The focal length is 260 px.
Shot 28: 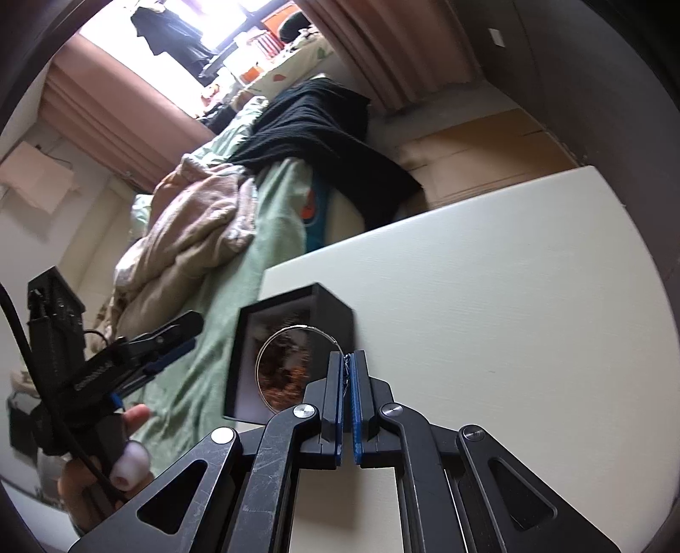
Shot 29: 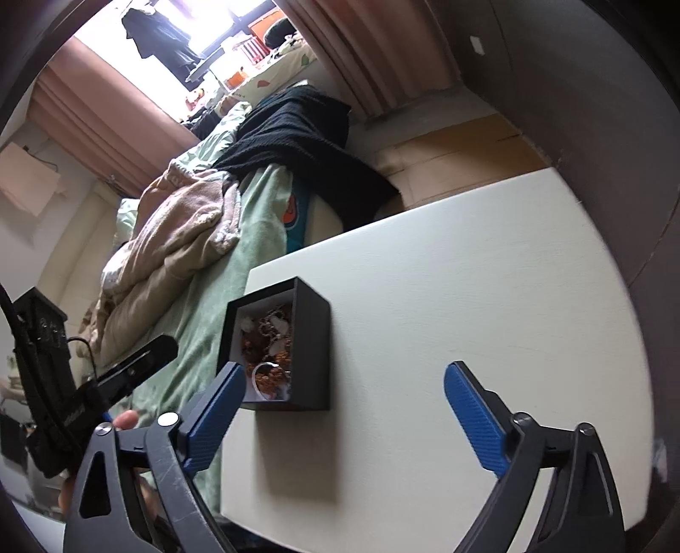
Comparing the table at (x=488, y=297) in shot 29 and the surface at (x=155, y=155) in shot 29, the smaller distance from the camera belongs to the table at (x=488, y=297) in shot 29.
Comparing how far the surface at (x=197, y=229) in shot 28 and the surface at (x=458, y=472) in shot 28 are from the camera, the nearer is the surface at (x=458, y=472) in shot 28.
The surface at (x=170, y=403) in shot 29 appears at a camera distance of three hundred forty-eight millimetres.
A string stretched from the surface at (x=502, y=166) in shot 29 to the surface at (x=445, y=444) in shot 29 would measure nine hundred forty-six millimetres.
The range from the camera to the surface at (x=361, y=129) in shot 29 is one thousand three hundred fourteen millimetres.
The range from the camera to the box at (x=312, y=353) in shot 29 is two hundred twenty-four millimetres.
